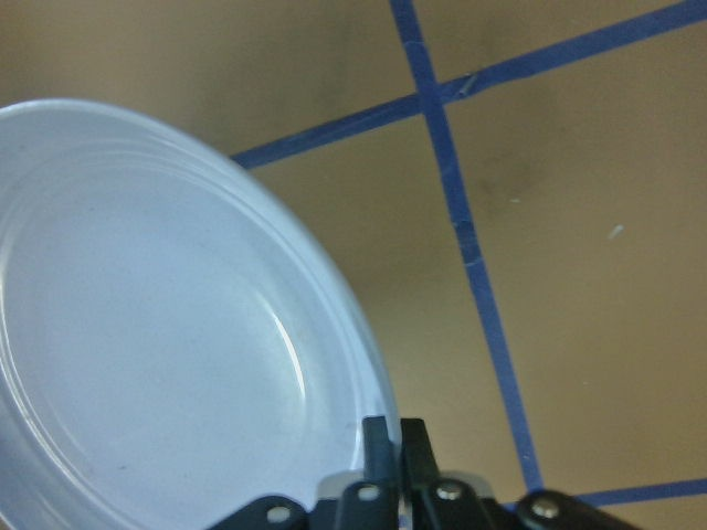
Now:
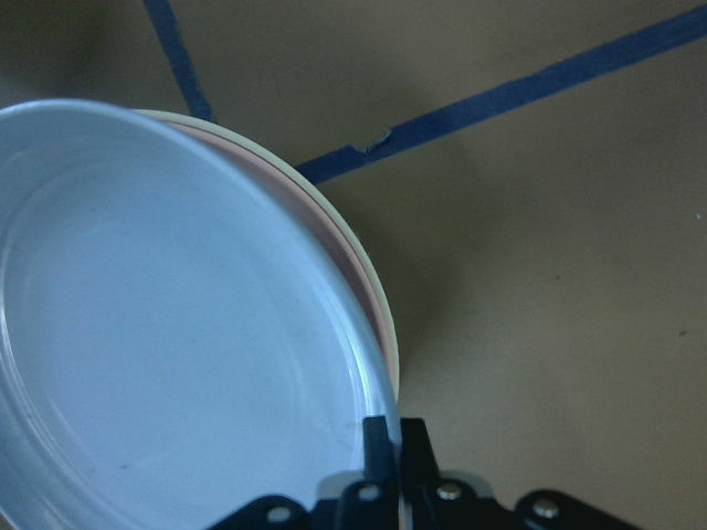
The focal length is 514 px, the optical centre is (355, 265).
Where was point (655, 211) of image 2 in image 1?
hidden
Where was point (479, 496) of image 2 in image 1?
on the gripper
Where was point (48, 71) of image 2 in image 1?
out of view
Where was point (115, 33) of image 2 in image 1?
out of view
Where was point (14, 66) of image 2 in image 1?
out of view
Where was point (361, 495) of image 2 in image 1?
on the gripper
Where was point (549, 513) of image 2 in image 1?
on the gripper
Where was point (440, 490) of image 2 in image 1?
on the gripper
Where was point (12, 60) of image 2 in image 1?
out of view
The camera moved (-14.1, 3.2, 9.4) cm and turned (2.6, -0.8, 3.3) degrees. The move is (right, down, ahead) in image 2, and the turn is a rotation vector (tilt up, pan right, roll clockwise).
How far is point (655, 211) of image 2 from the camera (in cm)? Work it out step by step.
In image 1: hidden, so can't triangulate
Depth by eye ≈ 19.1 cm
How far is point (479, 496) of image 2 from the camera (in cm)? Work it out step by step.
In image 1: it moves with the camera, so can't triangulate
Depth by eye ≈ 11.7 cm
